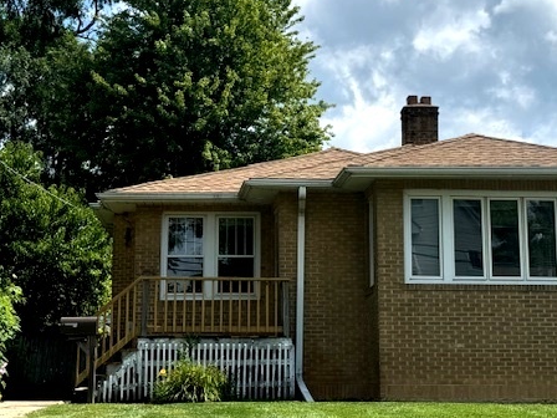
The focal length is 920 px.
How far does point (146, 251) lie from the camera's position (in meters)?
16.7

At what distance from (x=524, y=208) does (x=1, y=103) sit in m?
25.4

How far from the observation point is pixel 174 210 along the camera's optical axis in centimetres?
1676

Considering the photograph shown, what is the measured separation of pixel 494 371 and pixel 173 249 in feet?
20.3

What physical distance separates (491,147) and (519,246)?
2.06 meters

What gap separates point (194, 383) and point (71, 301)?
11.5 m

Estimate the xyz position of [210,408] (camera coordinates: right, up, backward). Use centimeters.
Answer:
(-81, -239, -1109)

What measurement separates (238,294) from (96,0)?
2556 centimetres

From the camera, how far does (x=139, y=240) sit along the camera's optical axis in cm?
1675

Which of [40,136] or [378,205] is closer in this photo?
[378,205]

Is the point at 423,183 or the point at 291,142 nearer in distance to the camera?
the point at 423,183

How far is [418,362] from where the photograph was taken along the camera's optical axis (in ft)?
45.6

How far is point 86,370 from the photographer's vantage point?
596 inches

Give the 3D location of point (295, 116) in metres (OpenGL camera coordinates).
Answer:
(0.58, 3.18, -31.40)

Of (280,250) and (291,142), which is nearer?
(280,250)

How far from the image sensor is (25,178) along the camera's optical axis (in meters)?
24.2

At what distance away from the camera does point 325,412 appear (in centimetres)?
1037

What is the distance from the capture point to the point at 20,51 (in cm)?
3466

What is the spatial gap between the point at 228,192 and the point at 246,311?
83.7 inches

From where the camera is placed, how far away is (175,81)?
93.5 feet

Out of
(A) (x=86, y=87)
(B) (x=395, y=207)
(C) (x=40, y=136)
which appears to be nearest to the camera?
(B) (x=395, y=207)

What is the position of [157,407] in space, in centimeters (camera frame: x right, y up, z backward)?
(-154, -252, -1177)

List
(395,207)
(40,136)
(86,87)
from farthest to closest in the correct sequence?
(40,136) → (86,87) → (395,207)
